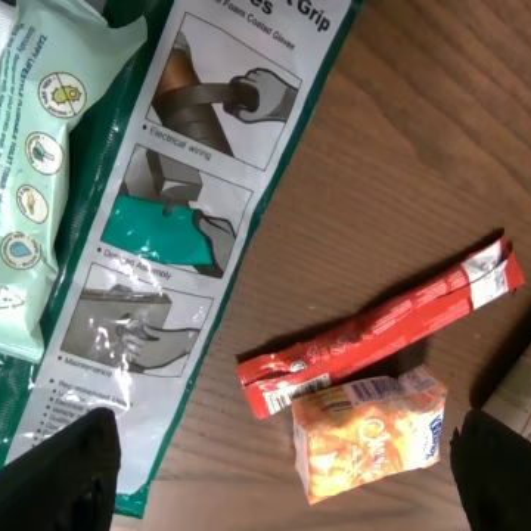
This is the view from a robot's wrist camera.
Pulling the pale green wipes pack near [65, 56] to centre it in the picture: is the leading edge its right or left side?
[1] right [2] left
1
If the camera had to dodge the pale green wipes pack near [65, 56], which way should it dodge, left or right?
[1] left [2] right
2
